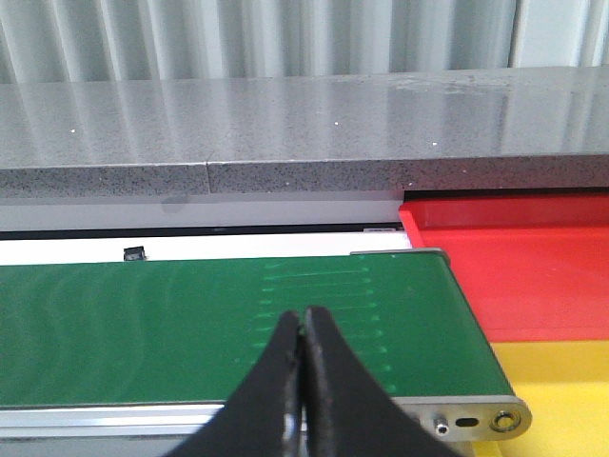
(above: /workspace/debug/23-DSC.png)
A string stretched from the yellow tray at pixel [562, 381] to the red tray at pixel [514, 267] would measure 0.16 m.
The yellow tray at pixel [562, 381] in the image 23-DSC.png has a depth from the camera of 0.33 m.
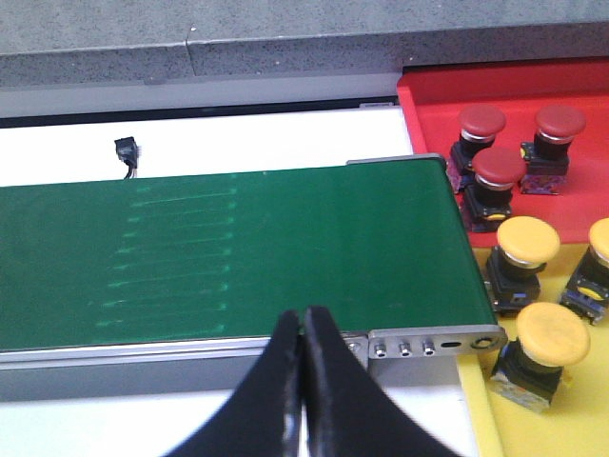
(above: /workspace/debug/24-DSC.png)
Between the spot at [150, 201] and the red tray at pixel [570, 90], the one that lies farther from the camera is the red tray at pixel [570, 90].
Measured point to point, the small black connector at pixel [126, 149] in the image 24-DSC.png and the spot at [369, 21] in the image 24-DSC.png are 0.29 m apart.
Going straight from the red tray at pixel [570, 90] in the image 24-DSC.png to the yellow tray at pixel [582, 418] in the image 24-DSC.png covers 0.37 m.
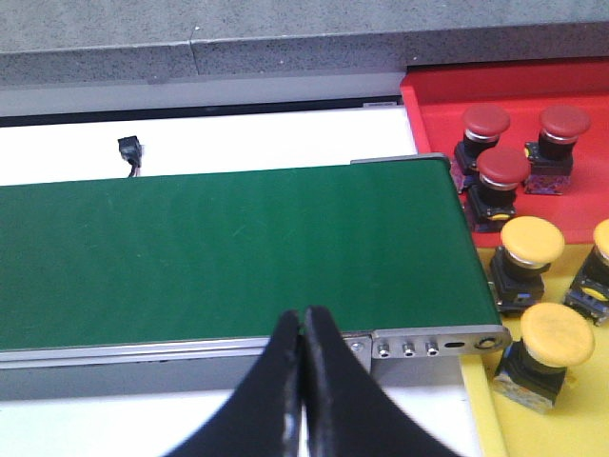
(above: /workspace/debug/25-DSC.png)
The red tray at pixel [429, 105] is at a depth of 0.53 m.
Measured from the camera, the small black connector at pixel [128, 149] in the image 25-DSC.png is 0.50 m away.
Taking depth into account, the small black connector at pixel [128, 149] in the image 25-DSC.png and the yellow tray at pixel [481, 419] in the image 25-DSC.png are 0.41 m apart.
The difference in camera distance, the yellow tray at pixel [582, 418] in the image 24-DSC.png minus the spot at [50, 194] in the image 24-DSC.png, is -0.07 m.
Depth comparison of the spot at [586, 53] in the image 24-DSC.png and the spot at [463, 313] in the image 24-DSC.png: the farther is the spot at [586, 53] in the image 24-DSC.png.
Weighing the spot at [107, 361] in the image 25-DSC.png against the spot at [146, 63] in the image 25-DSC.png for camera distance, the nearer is the spot at [107, 361] in the image 25-DSC.png.
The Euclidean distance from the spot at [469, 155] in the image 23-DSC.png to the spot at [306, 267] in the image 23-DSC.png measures 0.25 m.
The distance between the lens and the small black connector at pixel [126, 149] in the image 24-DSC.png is 0.50 m.
